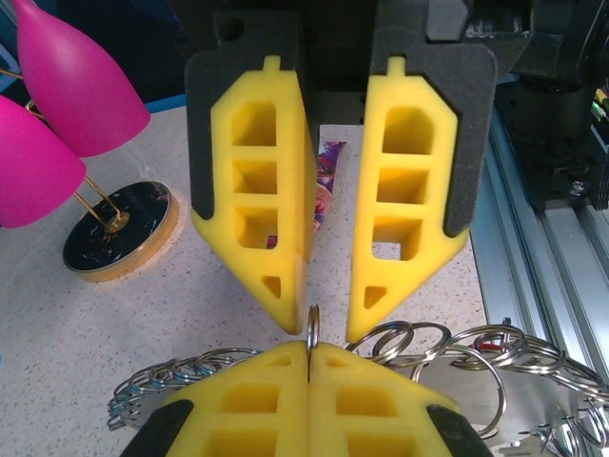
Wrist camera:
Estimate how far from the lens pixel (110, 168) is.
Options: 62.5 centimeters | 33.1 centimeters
62.5 centimeters
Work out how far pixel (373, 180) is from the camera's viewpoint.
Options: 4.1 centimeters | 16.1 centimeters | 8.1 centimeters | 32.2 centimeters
8.1 centimeters
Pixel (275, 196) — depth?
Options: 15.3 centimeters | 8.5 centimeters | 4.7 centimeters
8.5 centimeters
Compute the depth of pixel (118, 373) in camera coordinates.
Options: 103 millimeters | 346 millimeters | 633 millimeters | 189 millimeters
346 millimeters
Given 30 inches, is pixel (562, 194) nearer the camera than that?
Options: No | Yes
Yes
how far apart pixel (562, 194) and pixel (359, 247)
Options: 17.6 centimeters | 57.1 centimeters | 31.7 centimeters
31.7 centimeters
